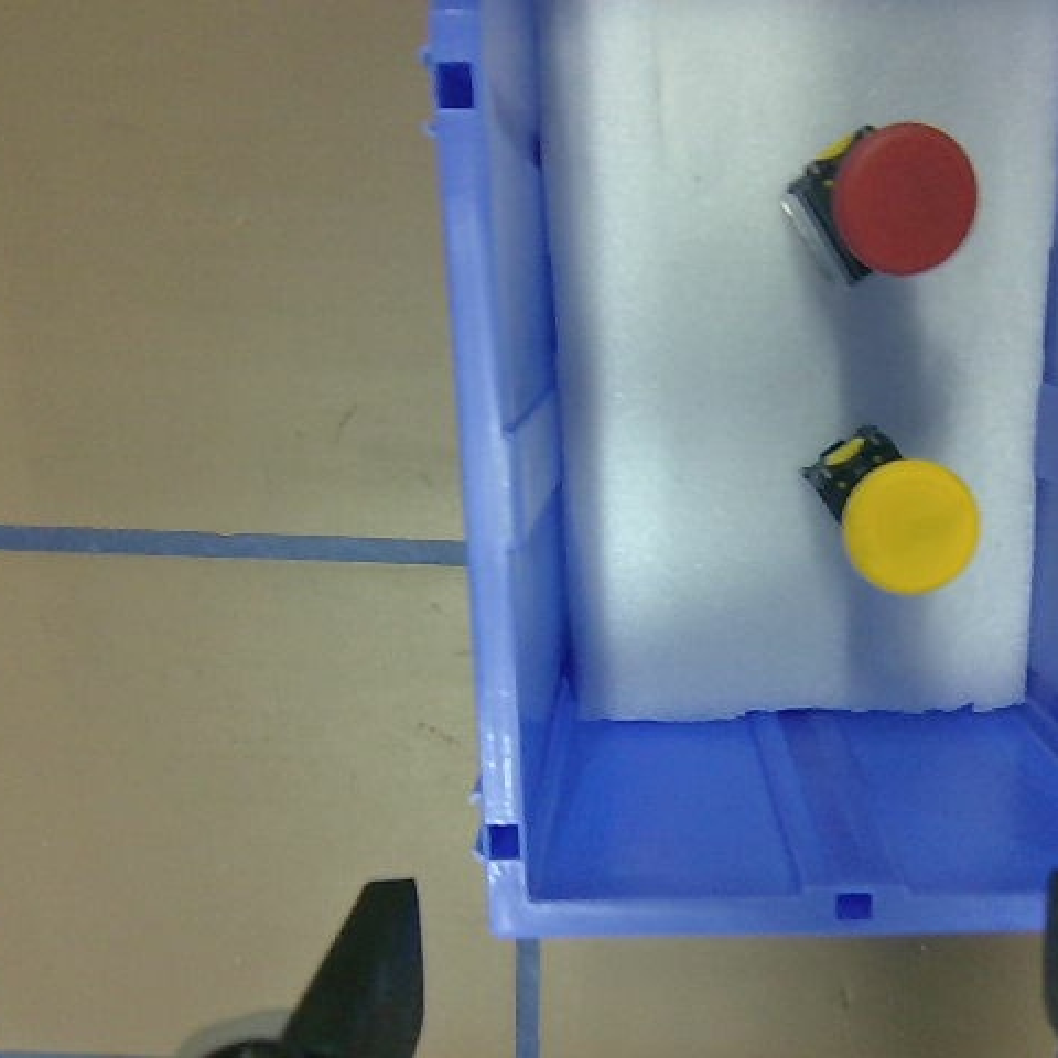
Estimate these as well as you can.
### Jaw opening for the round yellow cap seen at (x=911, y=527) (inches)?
~1.4 inches.

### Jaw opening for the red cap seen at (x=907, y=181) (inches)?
~1.4 inches.

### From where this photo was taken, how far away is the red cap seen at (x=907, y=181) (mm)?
~265 millimetres.

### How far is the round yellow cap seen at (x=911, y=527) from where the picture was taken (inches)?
~11.2 inches.

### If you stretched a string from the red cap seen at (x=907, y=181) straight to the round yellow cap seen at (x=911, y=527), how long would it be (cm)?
~9.2 centimetres.

